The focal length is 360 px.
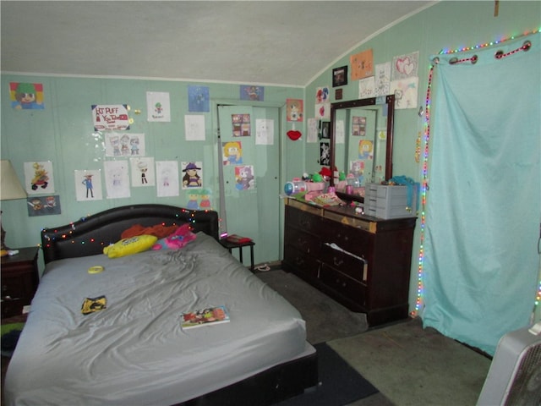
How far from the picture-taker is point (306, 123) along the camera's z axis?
4.70m

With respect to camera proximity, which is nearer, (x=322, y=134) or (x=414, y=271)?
(x=414, y=271)

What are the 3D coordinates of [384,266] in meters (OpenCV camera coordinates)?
(0.98, 0.55, 3.11)

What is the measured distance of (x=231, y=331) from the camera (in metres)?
2.04

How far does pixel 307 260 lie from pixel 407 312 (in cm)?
118

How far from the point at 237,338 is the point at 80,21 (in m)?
2.64

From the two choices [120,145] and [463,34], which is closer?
[463,34]

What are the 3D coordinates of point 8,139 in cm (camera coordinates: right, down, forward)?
(-253, -61, 349)

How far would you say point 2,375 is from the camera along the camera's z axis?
1901mm

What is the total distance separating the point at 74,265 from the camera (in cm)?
318

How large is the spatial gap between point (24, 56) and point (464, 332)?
14.4ft

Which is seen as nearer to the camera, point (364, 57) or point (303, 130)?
point (364, 57)

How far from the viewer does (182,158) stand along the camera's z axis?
4172mm

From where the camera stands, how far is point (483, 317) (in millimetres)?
2674

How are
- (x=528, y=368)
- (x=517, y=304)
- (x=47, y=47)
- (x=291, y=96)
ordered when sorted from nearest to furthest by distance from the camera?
1. (x=528, y=368)
2. (x=517, y=304)
3. (x=47, y=47)
4. (x=291, y=96)

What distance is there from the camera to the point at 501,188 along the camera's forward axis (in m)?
2.49

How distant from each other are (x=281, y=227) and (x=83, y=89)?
281 centimetres

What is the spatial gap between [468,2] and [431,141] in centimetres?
102

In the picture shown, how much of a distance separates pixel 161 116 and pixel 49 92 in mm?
1074

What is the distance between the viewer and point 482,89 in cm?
256

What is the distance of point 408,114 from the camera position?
3.21 meters

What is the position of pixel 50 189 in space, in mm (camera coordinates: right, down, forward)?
(-2245, -134, 3693)

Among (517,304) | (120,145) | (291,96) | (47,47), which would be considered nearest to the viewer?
(517,304)
